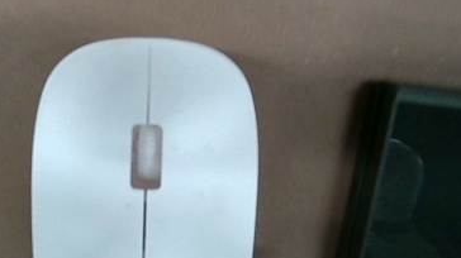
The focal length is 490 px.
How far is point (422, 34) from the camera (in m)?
0.147
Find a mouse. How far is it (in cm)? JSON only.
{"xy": [143, 185], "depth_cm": 12.5}
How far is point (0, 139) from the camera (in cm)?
14.9
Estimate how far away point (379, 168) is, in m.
0.146
